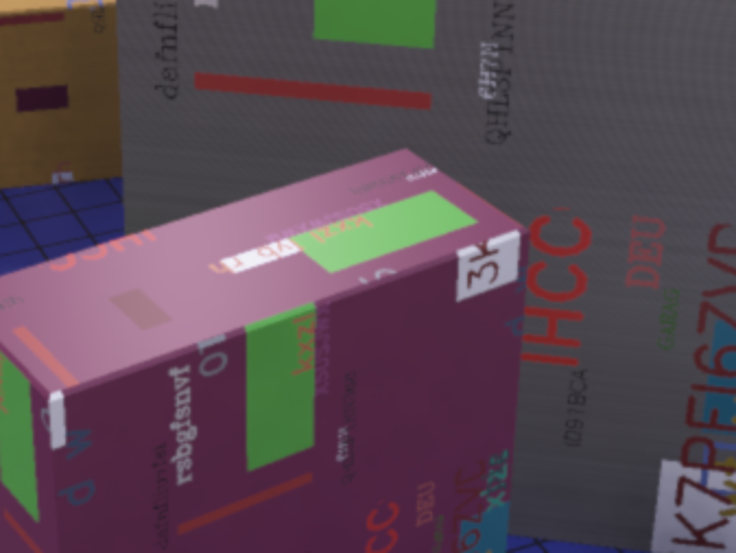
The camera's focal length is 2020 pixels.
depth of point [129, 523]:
34 centimeters
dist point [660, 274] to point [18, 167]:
29 centimeters
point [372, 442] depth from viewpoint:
36 centimeters
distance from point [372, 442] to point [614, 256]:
16 centimeters
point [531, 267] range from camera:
51 centimeters
